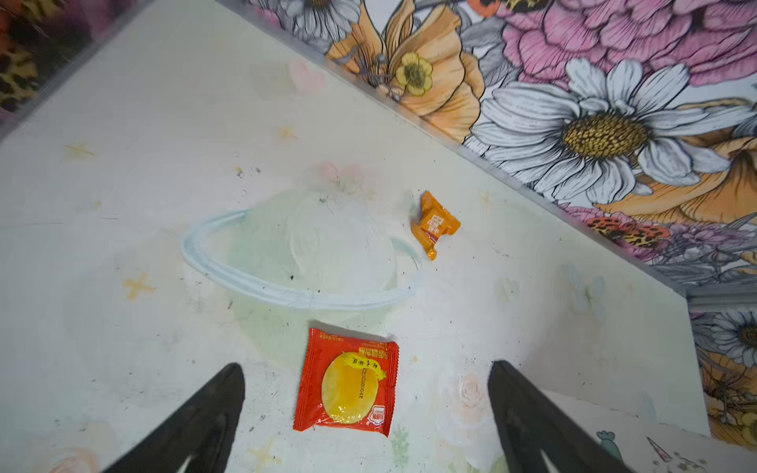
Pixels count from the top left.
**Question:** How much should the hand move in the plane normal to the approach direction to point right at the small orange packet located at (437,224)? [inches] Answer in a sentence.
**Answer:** To line the gripper up with the small orange packet located at (437,224) in its own frame, it should move 3.9 in right and 2.8 in down.

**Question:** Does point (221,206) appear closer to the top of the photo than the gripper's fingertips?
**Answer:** Yes.

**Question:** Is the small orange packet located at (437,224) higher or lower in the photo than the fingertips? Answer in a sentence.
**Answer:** In the photo, the small orange packet located at (437,224) appears higher than the fingertips.

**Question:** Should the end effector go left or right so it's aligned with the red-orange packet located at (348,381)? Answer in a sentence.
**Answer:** Pretty sure it's left.

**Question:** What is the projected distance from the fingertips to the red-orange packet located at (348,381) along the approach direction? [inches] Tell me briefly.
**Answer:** Around 4.5 in to go.

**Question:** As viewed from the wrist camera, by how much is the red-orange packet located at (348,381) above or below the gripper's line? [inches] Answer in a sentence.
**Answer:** Shift 6.4 in down to line up.

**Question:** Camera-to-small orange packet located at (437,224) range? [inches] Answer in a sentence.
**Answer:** It's about 14.3 in away.

